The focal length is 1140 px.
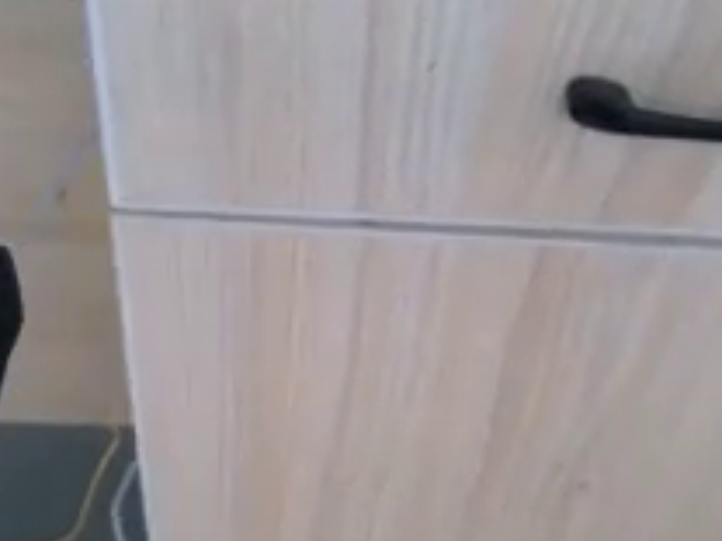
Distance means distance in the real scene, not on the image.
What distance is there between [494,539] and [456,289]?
0.654ft

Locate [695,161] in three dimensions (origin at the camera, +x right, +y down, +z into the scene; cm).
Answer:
(12.1, -3.9, 41.8)

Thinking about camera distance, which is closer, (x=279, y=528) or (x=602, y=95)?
(x=602, y=95)

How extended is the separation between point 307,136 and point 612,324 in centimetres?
16.1

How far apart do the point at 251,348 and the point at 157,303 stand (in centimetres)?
4.6

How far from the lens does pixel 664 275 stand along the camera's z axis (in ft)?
1.513

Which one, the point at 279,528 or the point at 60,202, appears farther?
the point at 60,202

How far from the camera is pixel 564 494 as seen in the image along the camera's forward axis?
0.577 m

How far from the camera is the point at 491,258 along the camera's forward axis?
0.452 m

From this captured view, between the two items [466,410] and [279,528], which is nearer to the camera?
[466,410]

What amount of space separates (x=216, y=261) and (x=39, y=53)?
0.582 metres

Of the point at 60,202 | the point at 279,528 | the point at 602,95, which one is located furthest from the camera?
the point at 60,202

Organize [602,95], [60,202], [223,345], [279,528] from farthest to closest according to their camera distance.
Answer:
[60,202] → [279,528] → [223,345] → [602,95]

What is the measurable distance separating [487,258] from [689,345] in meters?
0.106

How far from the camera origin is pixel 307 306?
0.468 meters

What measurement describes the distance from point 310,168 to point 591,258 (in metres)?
0.118

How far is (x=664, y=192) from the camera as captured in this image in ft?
1.408

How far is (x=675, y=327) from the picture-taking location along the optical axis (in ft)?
1.592

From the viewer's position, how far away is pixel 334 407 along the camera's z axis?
520 millimetres

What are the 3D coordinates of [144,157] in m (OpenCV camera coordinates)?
(-0.075, -0.039, 0.410)

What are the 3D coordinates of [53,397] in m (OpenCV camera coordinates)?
(-0.336, 0.141, 1.285)

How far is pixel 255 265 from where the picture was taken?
45.0cm

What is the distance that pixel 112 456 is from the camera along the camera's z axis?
128.8 centimetres
